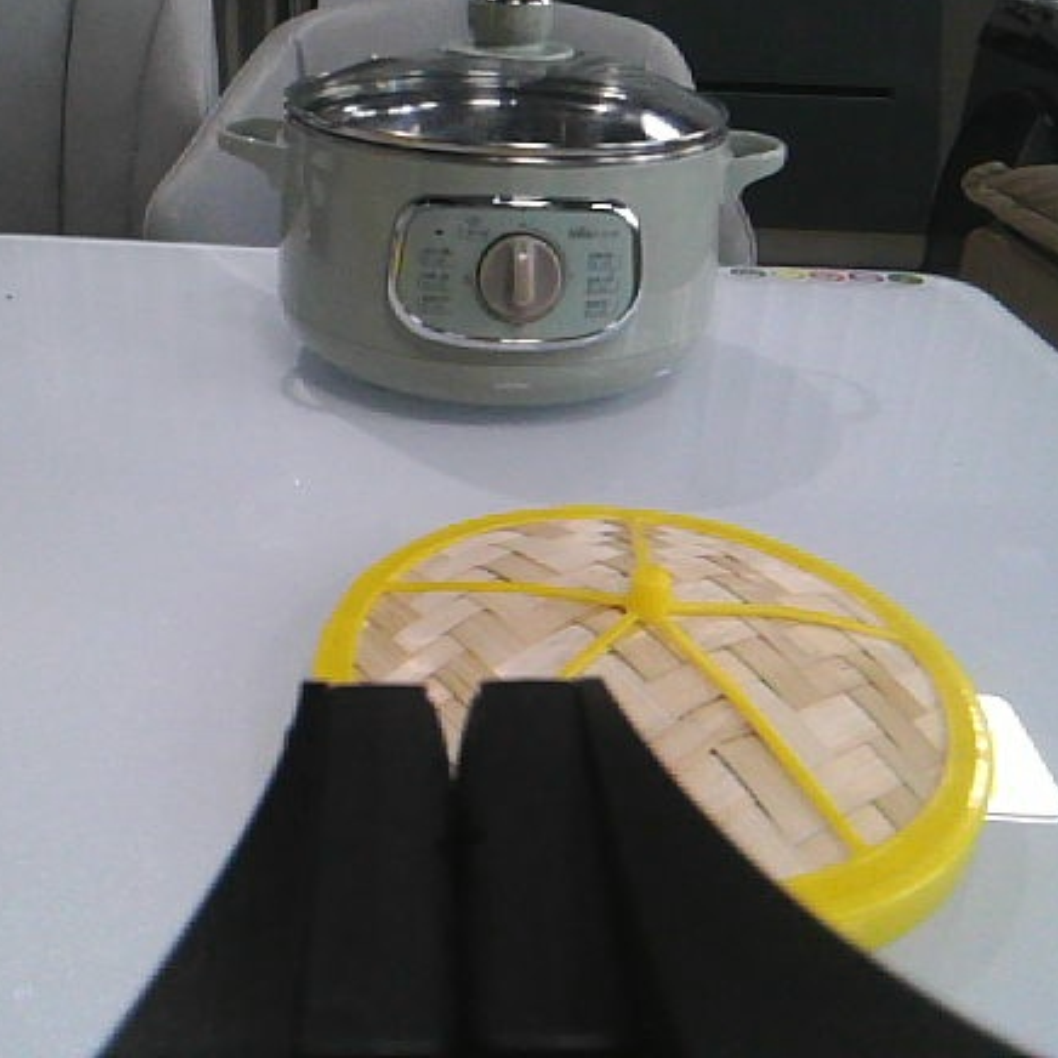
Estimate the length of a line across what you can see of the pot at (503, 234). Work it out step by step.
Physical size ≈ 25.2 cm
Opposite edges: (287, 90), (694, 339)
Size in pixels = √((694 - 287)² + (339 - 90)²) = 477 px
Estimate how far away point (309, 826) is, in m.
0.09
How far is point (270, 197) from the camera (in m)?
0.97
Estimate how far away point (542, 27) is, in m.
0.63
